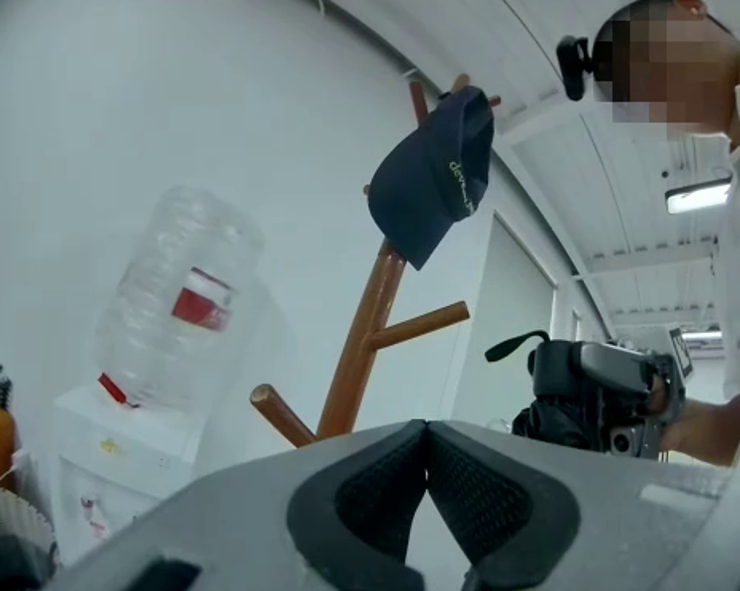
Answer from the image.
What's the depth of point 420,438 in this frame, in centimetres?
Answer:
It's about 9.0 centimetres away.
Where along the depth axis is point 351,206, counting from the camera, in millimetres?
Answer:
Looks like 960 millimetres.
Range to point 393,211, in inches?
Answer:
Its depth is about 9.4 inches.
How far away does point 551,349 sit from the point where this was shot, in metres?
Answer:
Its depth is about 0.151 metres.
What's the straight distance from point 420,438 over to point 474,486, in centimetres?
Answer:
approx 3.1 centimetres
